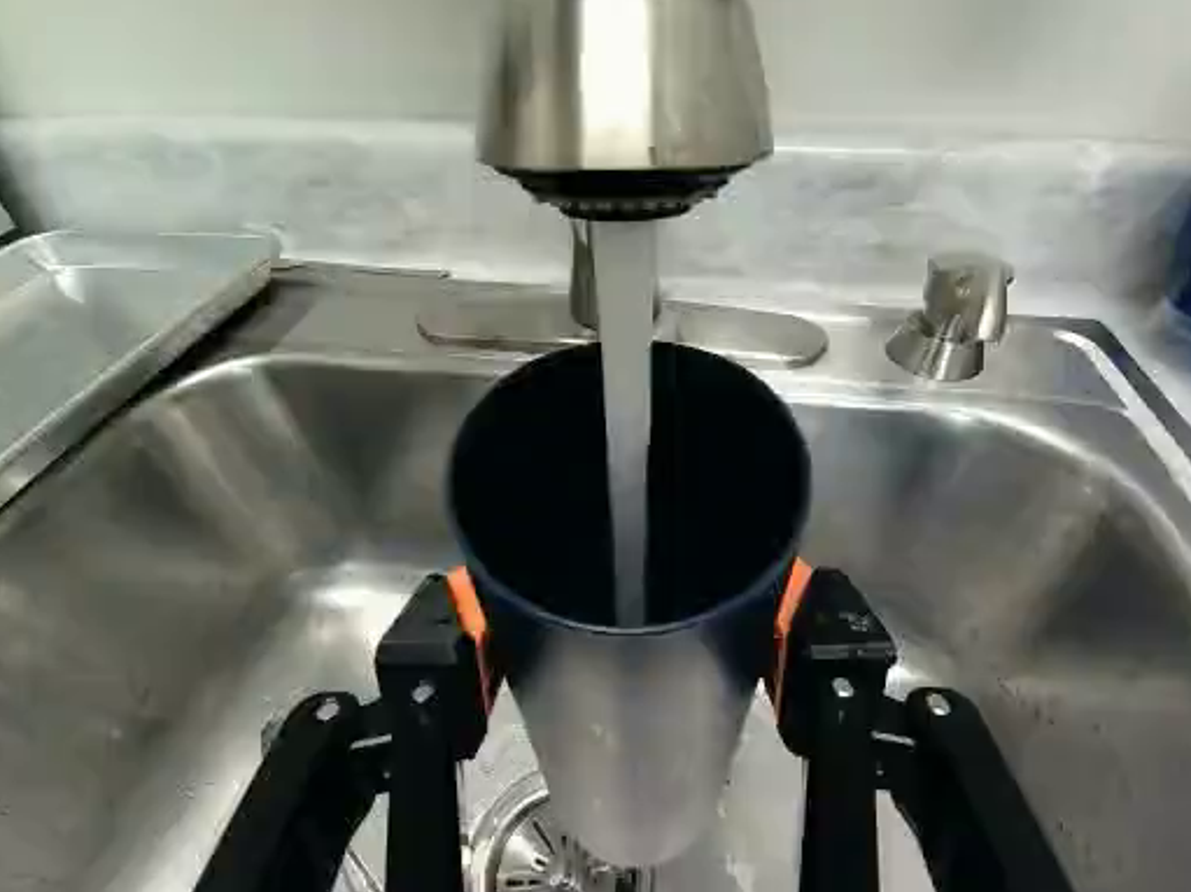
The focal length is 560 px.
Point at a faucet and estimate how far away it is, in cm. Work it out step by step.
Pixel: (940, 343)
Opposite edges: (924, 301), (999, 338)
Apparent size = √((999 − 924)² + (338 − 301)²) = 84 px
Real size ≈ 4.5 cm
Depth = focal length × real size ÷ apparent size = 560 × 4.5 ÷ 84 = 30.0 cm
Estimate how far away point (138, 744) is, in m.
0.331
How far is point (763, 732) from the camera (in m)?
0.381
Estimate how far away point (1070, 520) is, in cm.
28.3
